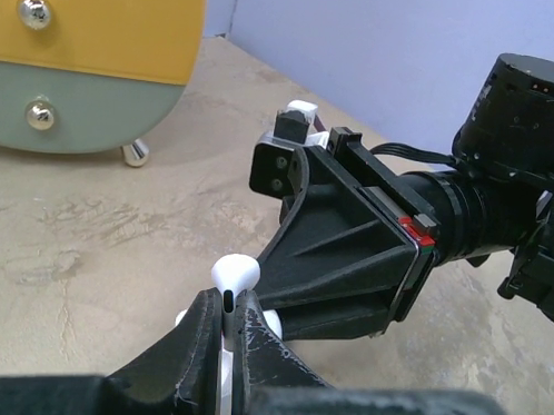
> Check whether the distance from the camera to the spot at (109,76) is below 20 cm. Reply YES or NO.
NO.
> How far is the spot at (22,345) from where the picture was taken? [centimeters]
Approximately 24.2 cm.
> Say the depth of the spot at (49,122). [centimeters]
I'd estimate 32.6 cm.
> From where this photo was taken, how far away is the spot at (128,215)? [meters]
It's 0.354 m away.
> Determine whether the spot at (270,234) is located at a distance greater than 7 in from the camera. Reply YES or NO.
YES.
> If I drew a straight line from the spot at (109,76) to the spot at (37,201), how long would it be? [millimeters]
Somewhere around 115 mm.
